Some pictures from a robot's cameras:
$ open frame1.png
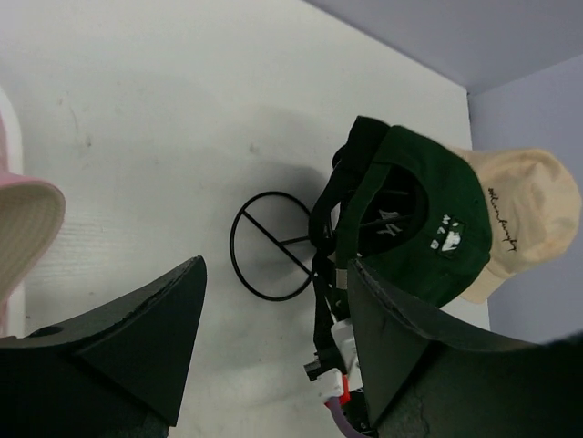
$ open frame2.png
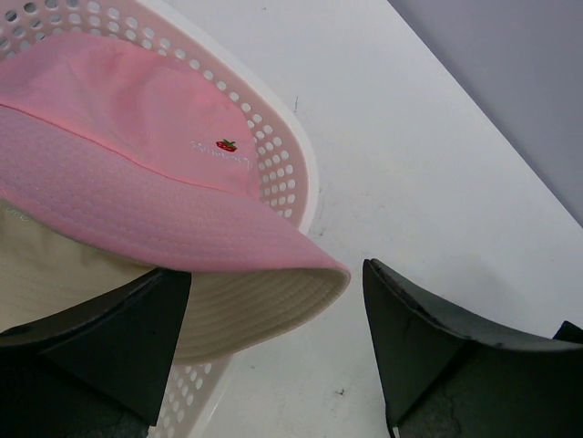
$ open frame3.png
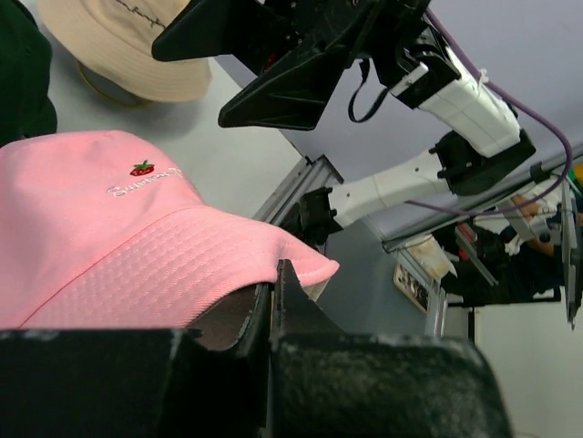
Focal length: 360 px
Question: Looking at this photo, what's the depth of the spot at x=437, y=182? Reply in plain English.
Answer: Roughly 54.0 cm from the viewpoint.

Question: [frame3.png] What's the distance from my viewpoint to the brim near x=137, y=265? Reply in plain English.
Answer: Roughly 12.2 cm from the viewpoint.

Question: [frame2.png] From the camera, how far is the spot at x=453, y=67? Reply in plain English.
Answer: Looks like 46.8 cm.

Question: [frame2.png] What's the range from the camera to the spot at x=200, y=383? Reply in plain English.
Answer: Roughly 24.8 cm.

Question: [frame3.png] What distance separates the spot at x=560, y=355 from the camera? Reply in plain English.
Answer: Somewhere near 249.7 cm.

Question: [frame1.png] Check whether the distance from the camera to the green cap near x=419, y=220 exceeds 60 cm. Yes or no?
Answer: no

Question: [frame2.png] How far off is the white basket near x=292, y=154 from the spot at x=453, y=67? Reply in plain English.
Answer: 32.7 cm

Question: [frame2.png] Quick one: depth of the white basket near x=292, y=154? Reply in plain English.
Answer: It's about 27.3 cm away.

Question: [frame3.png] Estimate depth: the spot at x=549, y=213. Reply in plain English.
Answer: I'd estimate 84.5 cm.

